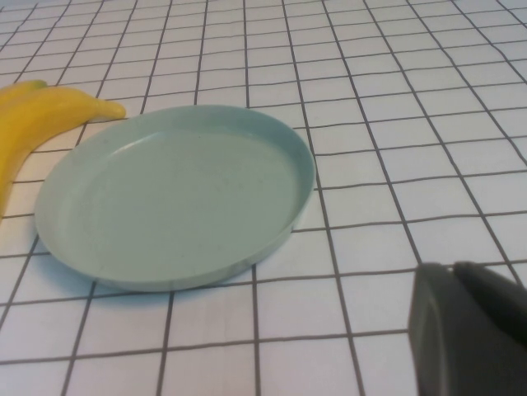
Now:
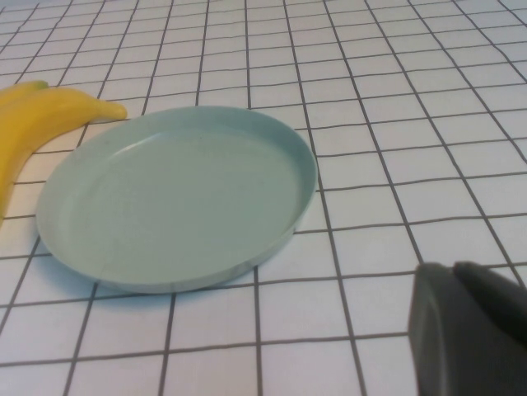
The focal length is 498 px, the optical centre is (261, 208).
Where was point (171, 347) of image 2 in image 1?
[170, 345]
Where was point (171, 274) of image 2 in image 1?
[170, 272]
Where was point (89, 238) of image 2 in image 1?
[87, 237]
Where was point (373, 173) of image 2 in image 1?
[371, 172]
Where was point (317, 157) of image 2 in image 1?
[315, 156]
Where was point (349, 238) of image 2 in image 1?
[347, 236]
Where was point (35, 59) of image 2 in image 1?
[34, 59]
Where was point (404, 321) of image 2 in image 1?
[404, 319]
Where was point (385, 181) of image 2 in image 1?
[383, 180]
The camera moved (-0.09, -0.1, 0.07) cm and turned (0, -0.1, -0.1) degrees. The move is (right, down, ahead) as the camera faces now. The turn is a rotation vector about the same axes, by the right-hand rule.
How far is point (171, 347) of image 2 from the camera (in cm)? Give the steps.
In image 1: (170, 345)
Lens distortion: small
Without the rotation = (170, 345) rotated by (0, 0.1, 0.1) degrees = (171, 345)
Shift in y = 345 − 347 = -2 px, too small to triangulate
Depth by eye ≈ 27.0 cm
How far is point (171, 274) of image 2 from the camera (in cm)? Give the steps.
In image 1: (170, 272)
Lens distortion: small
Without the rotation = (170, 272) rotated by (0, 0.1, 0.1) degrees = (171, 272)
Shift in y = 272 − 274 = -2 px, too small to triangulate
Depth by eye ≈ 30.5 cm
